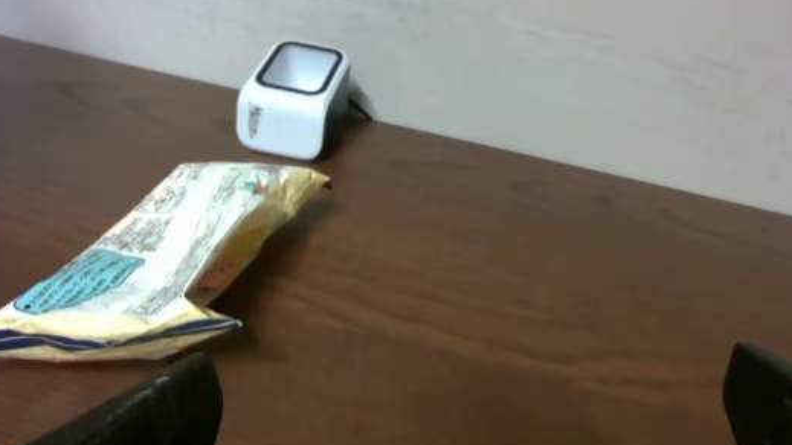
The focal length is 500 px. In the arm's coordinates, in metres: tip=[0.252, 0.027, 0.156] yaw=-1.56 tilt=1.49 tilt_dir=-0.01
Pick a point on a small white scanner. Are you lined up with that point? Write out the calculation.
Small white scanner: at (293, 96)
Spot straight below the gripper: below the image
Gap right in the image ≈ -0.157 m
Gap up in the image ≈ 0.411 m
Image right, in the arm's axes = (cos(yaw), sin(yaw)) = (cos(-1.56), sin(-1.56)) = (0.011, -1.000)
Image up, in the arm's axes = (-sin(yaw), cos(yaw)) = (1.000, 0.011)
Move = gap right · image right + gap up · image up = -0.157 · (0.011, -1.000) + 0.411 · (1.000, 0.011) = (0.409, 0.162) m
Goal = tip + move = (0.252, 0.027) + (0.409, 0.162) = (0.661, 0.189) m
Length of the move = √(0.409² + 0.162²) = 0.440 m
Lined up (within 0.02 m)? 0.440 ≥ 0.02, so no
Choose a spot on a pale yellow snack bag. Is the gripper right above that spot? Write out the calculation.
Pale yellow snack bag: at (118, 308)
Spot straight below the gripper: below the image
Gap right in the image ≈ -0.160 m
Gap up in the image ≈ 0.127 m
Image right, in the arm's axes = (cos(yaw), sin(yaw)) = (cos(-1.56), sin(-1.56)) = (0.011, -1.000)
Image up, in the arm's axes = (-sin(yaw), cos(yaw)) = (1.000, 0.011)
Move = gap right · image right + gap up · image up = -0.160 · (0.011, -1.000) + 0.127 · (1.000, 0.011) = (0.125, 0.161) m
Goal = tip + move = (0.252, 0.027) + (0.125, 0.161) = (0.377, 0.188) m
Length of the move = √(0.125² + 0.161²) = 0.204 m
Lined up (within 0.02 m)? 0.204 ≥ 0.02, so no
